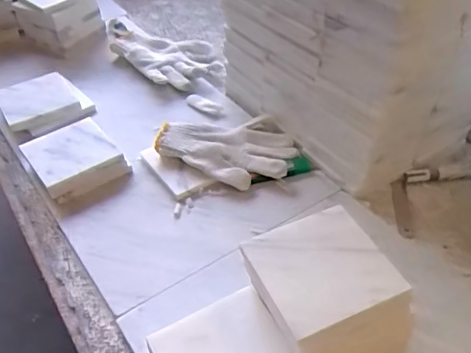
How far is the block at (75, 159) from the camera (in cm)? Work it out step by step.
Endpoints: (37, 176), (112, 141)
True size ≈ 10.7 cm
Size in pixels = √((112 − 37)² + (176 − 141)²) = 83 px
Focal length ≈ 510 px
Depth = focal length × true size ÷ size in pixels = 510 × 10.7 ÷ 83 = 65.7 cm
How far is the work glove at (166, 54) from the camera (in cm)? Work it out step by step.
Endpoints: (108, 39), (224, 76)
True size ≈ 21.0 cm
Size in pixels = √((224 − 108)² + (76 − 39)²) = 122 px
Depth = focal length × true size ÷ size in pixels = 510 × 21.0 ÷ 122 = 87.8 cm
